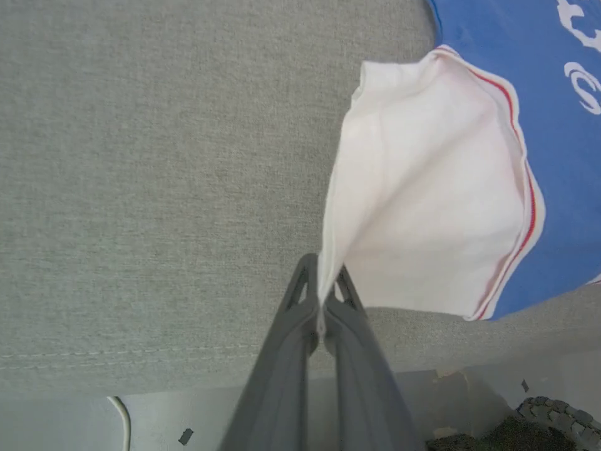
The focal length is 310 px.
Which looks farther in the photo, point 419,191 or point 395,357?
point 395,357

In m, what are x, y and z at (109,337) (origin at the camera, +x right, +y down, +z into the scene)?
(-0.089, 0.052, 0.153)

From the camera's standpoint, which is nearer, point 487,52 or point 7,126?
point 7,126

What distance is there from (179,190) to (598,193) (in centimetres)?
25.3

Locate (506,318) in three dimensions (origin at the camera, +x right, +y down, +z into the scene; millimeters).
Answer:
(133, 61, 188)

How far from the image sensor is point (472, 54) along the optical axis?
0.576 feet

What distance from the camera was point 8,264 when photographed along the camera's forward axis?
147 millimetres

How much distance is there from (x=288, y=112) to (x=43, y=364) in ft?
0.545

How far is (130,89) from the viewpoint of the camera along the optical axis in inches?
6.16

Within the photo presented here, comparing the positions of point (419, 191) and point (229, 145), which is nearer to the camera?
point (419, 191)

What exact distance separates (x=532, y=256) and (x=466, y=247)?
0.055 meters

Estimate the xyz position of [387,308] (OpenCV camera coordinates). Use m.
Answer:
(0.050, 0.048, 0.176)

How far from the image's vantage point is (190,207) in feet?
0.518

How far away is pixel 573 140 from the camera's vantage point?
180mm

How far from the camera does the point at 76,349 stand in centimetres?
15.1

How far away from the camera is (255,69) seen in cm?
16.5

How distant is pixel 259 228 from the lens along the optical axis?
0.533 ft

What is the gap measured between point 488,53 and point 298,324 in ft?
0.670

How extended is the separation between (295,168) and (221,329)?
0.091 m

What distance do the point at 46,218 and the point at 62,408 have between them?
0.294ft

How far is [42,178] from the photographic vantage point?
0.491 ft
